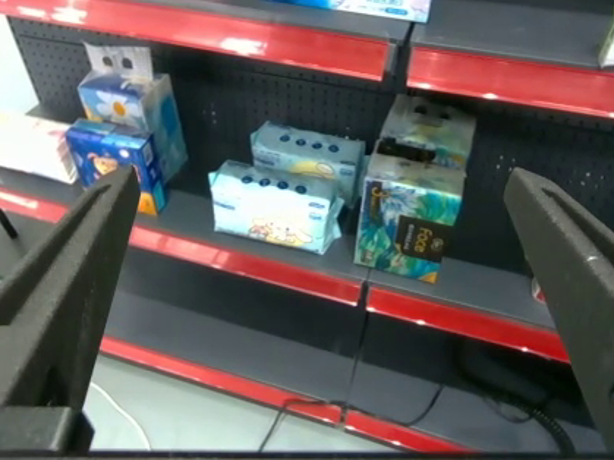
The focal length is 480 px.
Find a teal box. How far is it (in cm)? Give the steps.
Pixel: (276, 205)
Edges: (211, 193), (336, 219)
Size in the image = sqrt((336 - 211)^2 + (219 - 193)^2) = 128 px
True size ≈ 20.6 cm
Depth = focal length * true size / size in the image = 480 * 20.6 / 128 = 77.2 cm
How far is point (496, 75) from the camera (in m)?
0.470
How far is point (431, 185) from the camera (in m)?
0.646
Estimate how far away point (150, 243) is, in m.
0.847
